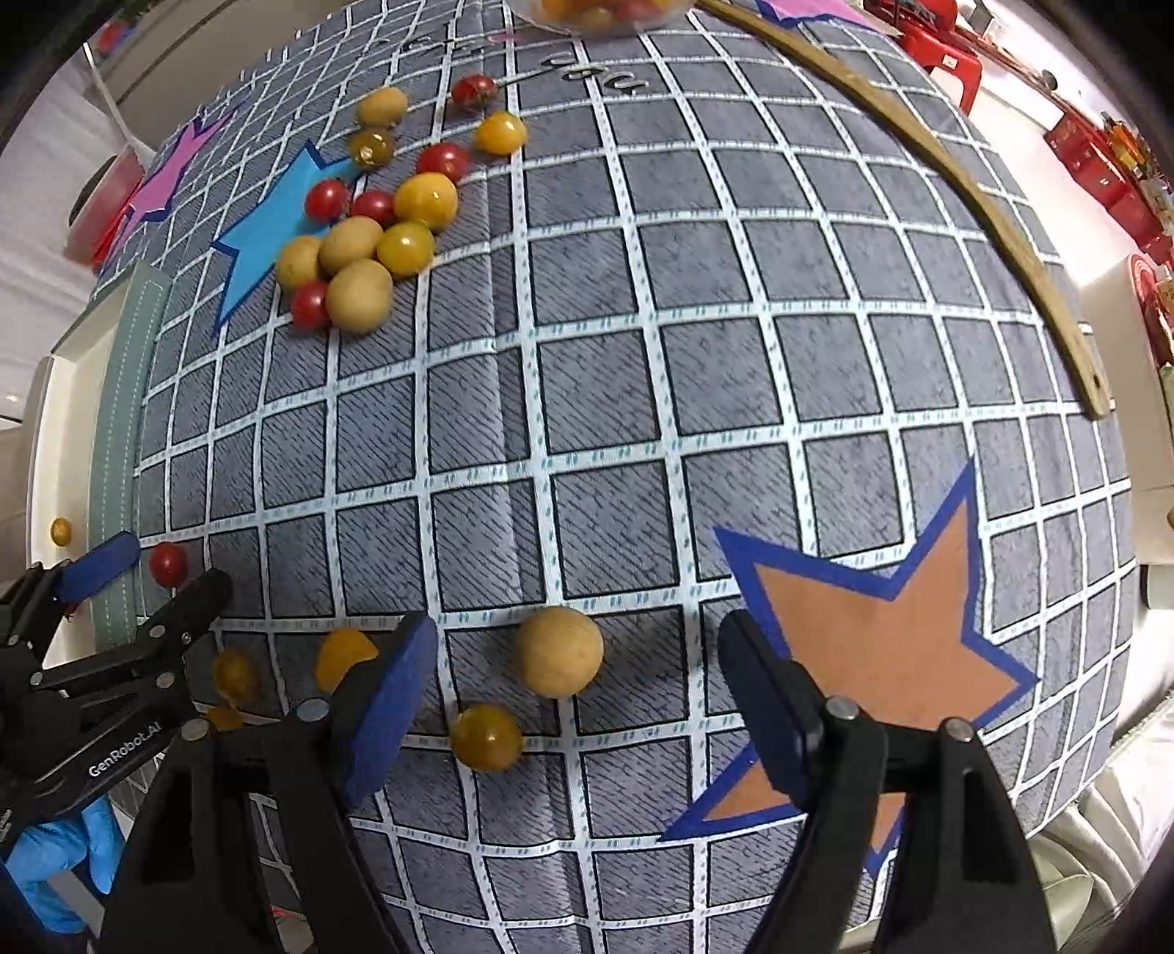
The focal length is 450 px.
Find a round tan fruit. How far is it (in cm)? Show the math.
Location: (560, 650)
Edges: (515, 649), (604, 656)
Size in pixels = sqrt((604 - 515)**2 + (656 - 649)**2) = 89 px
True size ~ 2.4 cm
Distance = focal length * true size / size in pixels = 450 * 2.4 / 89 = 12.1 cm
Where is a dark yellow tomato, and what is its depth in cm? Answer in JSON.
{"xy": [486, 736], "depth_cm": 11.5}
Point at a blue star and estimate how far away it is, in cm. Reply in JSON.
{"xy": [272, 221], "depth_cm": 16.6}
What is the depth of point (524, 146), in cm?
15.0
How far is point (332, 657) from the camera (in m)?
0.12
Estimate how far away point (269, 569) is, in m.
0.15
